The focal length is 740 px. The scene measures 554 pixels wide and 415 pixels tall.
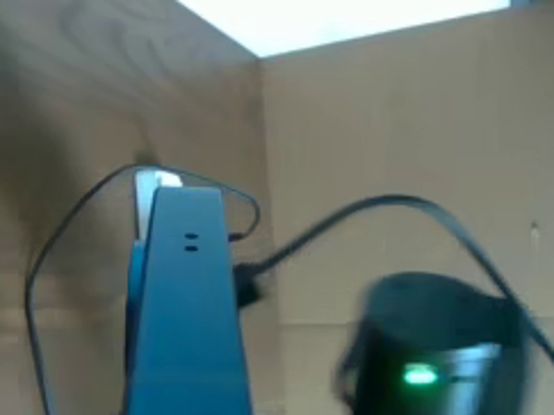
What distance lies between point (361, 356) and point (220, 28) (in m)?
0.761

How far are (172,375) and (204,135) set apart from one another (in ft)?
2.734

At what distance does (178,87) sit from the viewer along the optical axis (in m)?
0.853

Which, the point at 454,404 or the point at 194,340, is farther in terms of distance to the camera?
the point at 454,404

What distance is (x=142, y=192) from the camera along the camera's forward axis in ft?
2.389

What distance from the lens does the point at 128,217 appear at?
704 millimetres

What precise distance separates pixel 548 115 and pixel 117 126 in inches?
23.01

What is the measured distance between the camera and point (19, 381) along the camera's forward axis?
0.513m

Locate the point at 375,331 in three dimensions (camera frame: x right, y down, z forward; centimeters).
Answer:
(3.7, 4.9, 29.9)

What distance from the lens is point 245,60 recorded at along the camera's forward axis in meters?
1.095

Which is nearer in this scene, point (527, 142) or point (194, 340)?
point (194, 340)

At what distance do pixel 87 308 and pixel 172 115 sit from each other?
28.6cm

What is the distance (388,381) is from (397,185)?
0.794 meters

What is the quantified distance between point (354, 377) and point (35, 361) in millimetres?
310

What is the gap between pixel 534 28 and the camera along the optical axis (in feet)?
3.345

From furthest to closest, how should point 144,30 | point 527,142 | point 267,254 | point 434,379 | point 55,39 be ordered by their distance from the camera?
point 267,254 > point 527,142 > point 144,30 > point 55,39 > point 434,379

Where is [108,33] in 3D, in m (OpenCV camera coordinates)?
(-0.163, -0.166, 0.700)

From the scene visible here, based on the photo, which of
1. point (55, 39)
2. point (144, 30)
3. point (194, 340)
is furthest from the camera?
point (144, 30)

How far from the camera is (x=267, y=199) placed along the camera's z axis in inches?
44.40

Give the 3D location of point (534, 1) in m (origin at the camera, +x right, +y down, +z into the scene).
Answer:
(0.324, -0.264, 1.021)

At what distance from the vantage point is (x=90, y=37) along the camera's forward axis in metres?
0.665

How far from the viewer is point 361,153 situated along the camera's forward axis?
1094 millimetres
